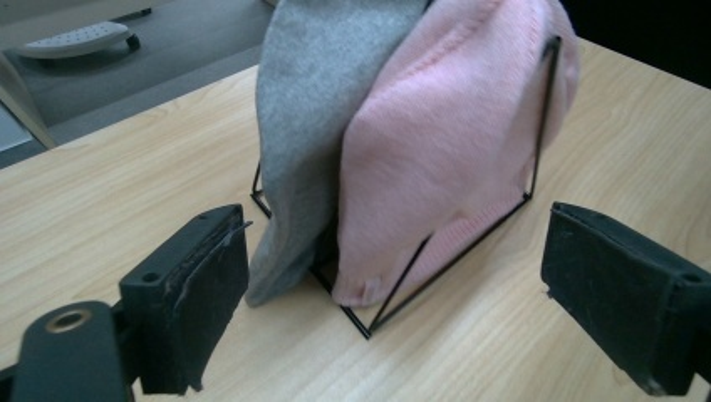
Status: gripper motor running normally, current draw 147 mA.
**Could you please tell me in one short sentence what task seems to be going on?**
A gripper seems to be reaching for soft fabric items on a black wire rack.

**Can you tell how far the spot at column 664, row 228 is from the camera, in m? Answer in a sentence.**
In camera coordinates, the spot at column 664, row 228 has a depth of 0.304 m.

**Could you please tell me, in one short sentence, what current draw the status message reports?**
The reported current draw is 147 mA.

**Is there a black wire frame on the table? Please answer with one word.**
Yes

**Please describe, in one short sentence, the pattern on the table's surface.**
The table has a light wood-grain pattern.

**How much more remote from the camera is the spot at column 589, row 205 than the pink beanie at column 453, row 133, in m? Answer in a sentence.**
Relative to the pink beanie at column 453, row 133, the spot at column 589, row 205 is further back by 0.171 m.

